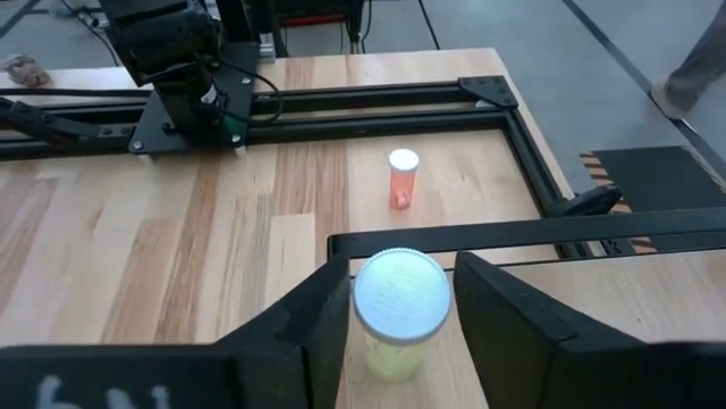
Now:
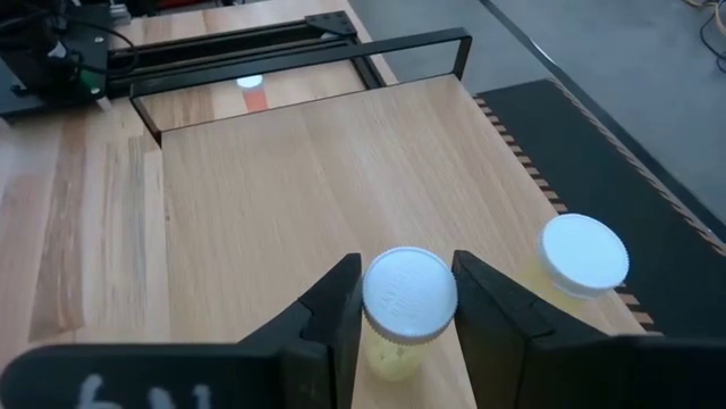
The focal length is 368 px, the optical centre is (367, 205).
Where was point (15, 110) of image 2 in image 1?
[162, 150]
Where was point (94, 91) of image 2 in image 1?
[235, 139]
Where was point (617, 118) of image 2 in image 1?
out of view
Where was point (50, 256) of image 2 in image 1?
[165, 324]
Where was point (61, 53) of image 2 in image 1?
[212, 97]
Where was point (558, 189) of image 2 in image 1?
hidden
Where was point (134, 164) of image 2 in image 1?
[260, 226]
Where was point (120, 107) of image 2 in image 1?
[254, 155]
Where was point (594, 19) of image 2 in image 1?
out of view
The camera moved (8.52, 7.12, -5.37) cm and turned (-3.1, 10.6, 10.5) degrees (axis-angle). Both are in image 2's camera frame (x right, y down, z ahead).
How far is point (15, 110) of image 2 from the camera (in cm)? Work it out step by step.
Match in image 1: (162, 150)
Lens distortion: small
Without the rotation = (162, 150) rotated by (3.1, -10.6, -10.5) degrees = (49, 171)
Disparity in y = 171 − 110 = 61 px
Pixels from centre = 171 − 205 = -34 px
Depth = (focal length × move down − pixels from centre × move ahead) ÷ disparity = (368 × 7.12 − (-34) × (-5.37)) ÷ 61 = (2620.16 − 182.58) ÷ 61 = 2437.58 ÷ 61 = 40.0 cm
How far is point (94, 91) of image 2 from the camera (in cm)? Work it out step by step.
Match in image 1: (235, 139)
Lens distortion: small
Without the rotation = (235, 139) rotated by (3.1, -10.6, -10.5) degrees = (137, 146)
Disparity in y = 146 − 91 = 55 px
Pixels from centre = 146 − 205 = -59 px
Depth = (focal length × move down − pixels from centre × move ahead) ÷ disparity = (368 × 7.12 − (-59) × (-5.37)) ÷ 55 = (2620.16 − 316.83) ÷ 55 = 2303.33 ÷ 55 = 41.9 cm
